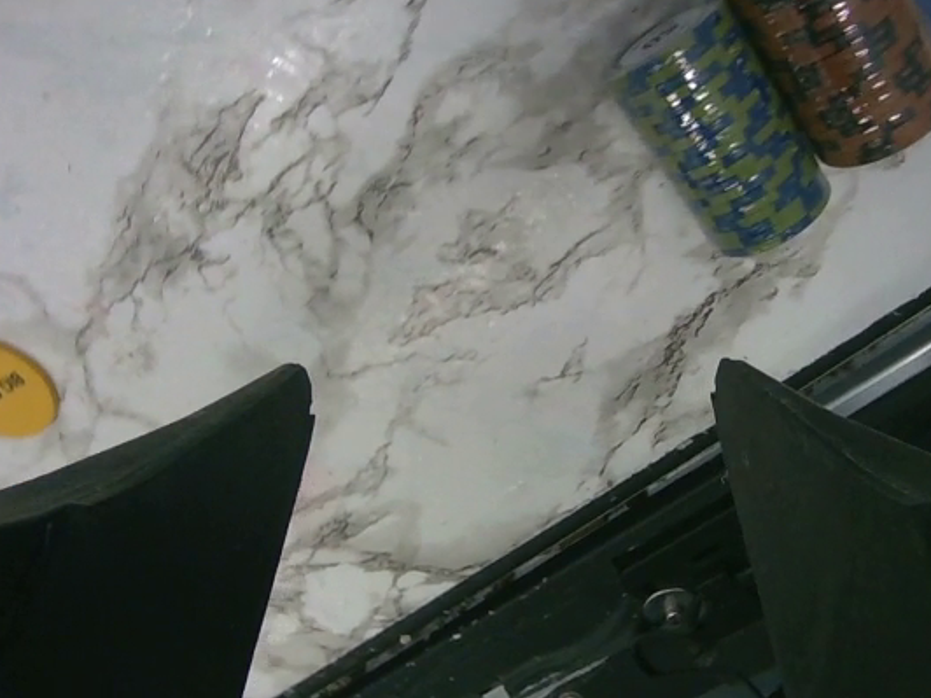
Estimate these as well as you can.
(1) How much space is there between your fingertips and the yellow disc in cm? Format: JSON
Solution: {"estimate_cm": 24}
